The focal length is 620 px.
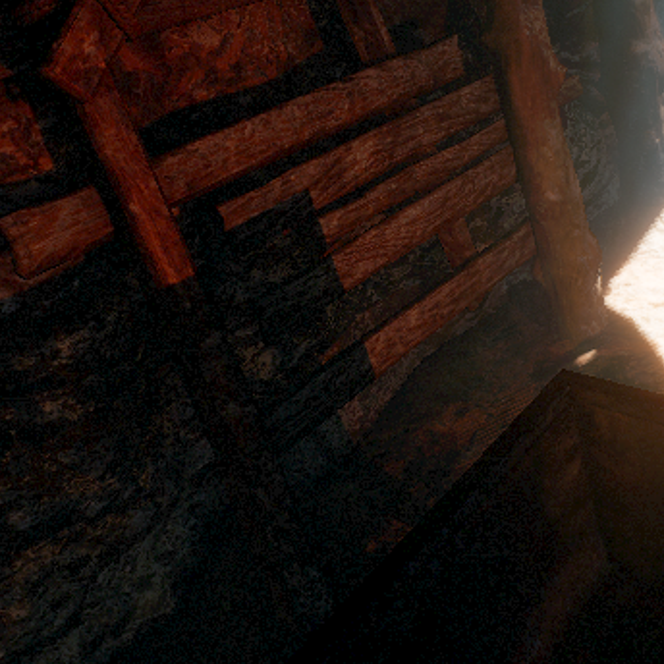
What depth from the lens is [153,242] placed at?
92.8 inches

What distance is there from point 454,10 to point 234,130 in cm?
223

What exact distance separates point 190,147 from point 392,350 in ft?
5.32

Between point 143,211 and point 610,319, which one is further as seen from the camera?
point 610,319

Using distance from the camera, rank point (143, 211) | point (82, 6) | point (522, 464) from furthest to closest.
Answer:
1. point (143, 211)
2. point (82, 6)
3. point (522, 464)

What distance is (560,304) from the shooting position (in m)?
4.28

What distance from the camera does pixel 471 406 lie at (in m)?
4.31

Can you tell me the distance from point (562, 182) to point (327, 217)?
1.66 metres

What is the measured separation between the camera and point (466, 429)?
4.14 meters

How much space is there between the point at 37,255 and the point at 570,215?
3.15 m

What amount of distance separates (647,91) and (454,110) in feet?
8.16

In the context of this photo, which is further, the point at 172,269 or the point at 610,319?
the point at 610,319

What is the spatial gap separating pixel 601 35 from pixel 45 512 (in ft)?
17.2

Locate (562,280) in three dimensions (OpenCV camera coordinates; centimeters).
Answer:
(153, -36, 415)

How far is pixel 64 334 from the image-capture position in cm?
288

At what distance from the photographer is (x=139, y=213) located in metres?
2.30

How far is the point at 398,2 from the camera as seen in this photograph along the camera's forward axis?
368 centimetres

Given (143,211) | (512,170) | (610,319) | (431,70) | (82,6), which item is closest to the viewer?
(82,6)

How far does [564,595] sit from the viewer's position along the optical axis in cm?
198

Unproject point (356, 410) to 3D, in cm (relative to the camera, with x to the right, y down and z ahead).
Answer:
(16, 51, 446)

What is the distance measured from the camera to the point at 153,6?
7.58 ft

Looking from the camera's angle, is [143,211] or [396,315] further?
[396,315]

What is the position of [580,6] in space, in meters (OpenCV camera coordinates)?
(2.07, -2.71, 4.82)
